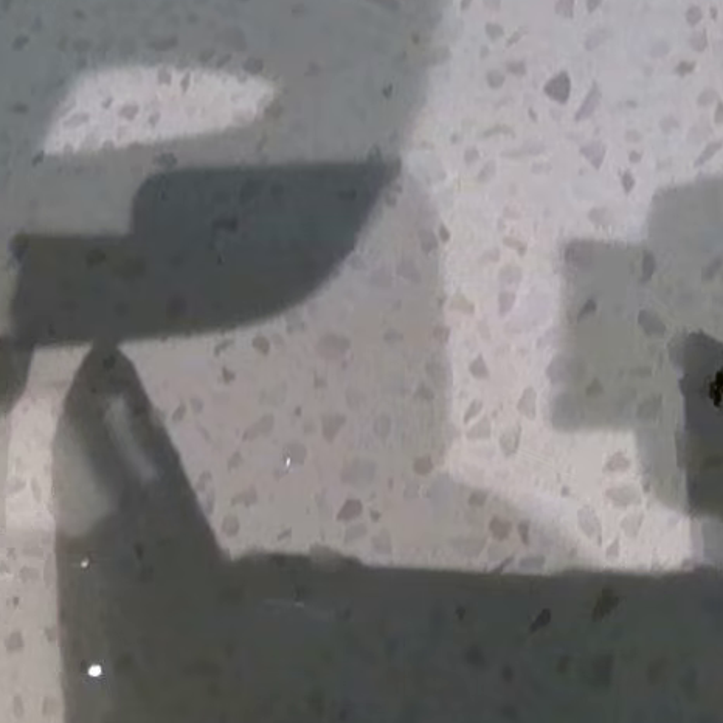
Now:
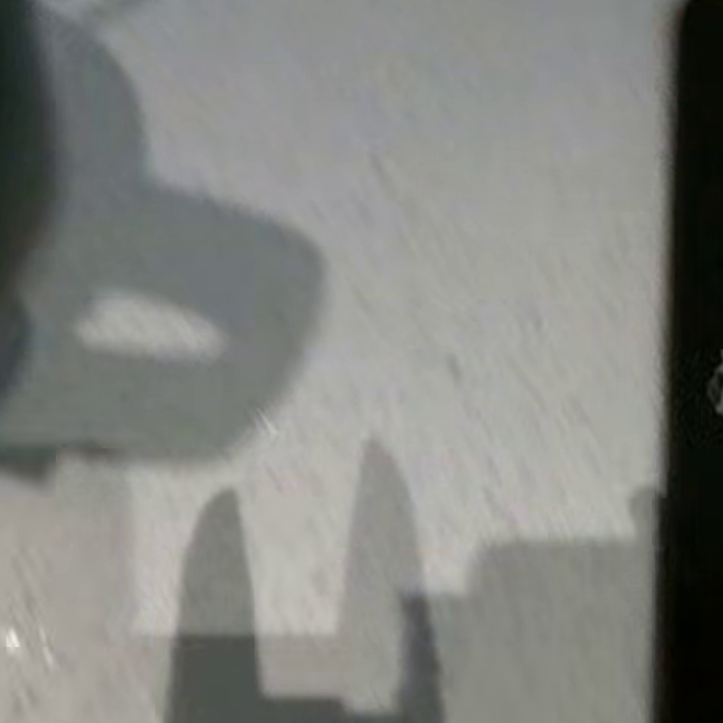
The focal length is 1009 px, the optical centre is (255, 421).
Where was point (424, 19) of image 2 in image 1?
out of view
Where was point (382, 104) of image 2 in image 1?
out of view
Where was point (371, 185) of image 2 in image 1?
out of view
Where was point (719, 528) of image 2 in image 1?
out of view
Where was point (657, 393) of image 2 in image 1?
out of view
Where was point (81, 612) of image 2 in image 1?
out of view
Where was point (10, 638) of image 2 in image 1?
out of view
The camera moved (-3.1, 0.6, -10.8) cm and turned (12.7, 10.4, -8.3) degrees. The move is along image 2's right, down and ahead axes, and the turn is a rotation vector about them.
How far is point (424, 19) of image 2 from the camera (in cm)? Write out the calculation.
In image 1: out of view, so can't triangulate
Depth ≈ 32.3 cm
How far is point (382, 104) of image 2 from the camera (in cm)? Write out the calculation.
In image 1: out of view, so can't triangulate
Depth ≈ 30.9 cm
